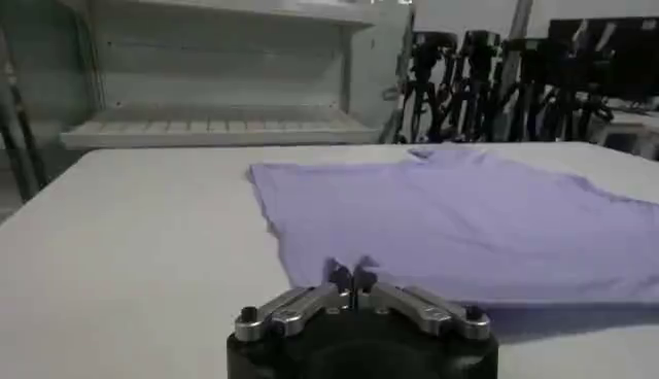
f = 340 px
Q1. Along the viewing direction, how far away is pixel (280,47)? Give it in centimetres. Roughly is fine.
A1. 130

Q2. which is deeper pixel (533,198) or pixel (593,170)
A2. pixel (593,170)

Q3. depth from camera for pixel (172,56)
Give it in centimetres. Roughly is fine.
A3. 120

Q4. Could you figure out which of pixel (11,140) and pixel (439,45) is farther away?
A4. pixel (439,45)

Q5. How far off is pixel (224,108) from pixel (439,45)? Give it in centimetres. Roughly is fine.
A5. 81

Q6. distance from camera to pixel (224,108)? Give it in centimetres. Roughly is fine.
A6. 128

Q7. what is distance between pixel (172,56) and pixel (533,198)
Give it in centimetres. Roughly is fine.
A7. 121

